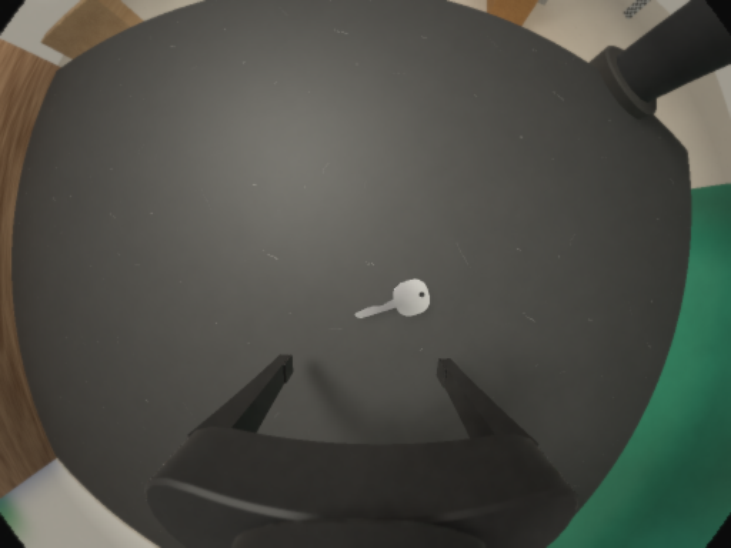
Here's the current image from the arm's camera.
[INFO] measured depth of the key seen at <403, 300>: 0.177m
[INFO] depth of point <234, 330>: 0.188m
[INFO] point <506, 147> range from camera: 0.167m
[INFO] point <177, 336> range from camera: 0.192m
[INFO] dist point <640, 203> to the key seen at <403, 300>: 0.262m
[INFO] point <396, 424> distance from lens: 0.189m
